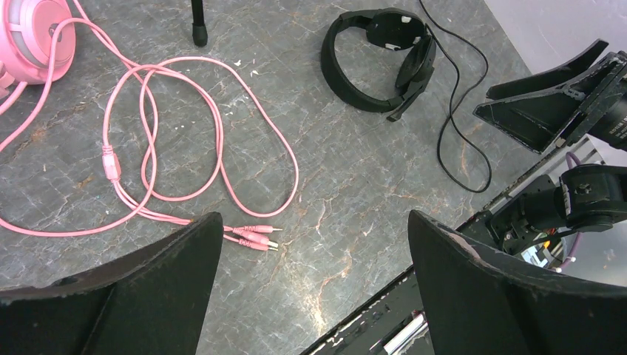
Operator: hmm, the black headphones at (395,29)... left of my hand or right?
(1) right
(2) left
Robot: (1) right
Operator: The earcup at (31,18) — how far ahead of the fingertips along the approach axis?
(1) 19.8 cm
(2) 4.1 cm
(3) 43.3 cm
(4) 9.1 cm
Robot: (1) 19.8 cm
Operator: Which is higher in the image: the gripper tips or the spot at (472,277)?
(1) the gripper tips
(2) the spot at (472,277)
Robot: (1) the gripper tips
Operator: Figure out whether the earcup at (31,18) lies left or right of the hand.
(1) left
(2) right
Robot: (1) left
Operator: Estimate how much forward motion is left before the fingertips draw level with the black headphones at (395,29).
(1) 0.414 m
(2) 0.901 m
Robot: (1) 0.414 m
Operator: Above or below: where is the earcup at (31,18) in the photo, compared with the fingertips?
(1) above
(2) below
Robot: (1) above
